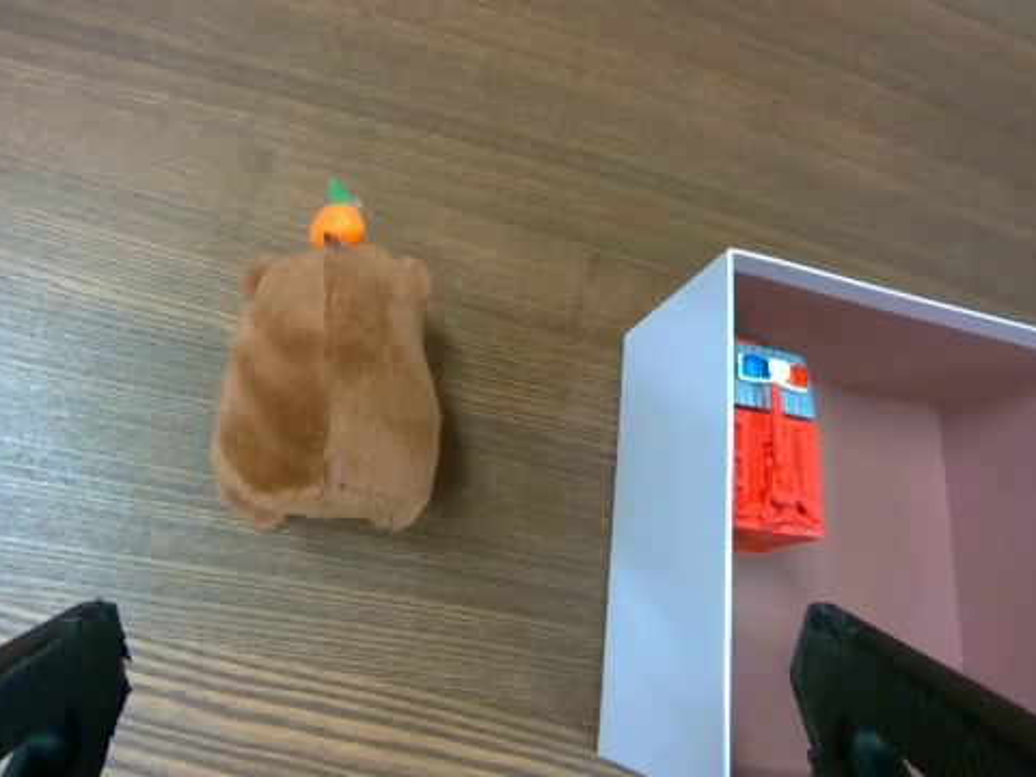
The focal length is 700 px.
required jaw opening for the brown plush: 69 millimeters.
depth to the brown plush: 219 millimeters.
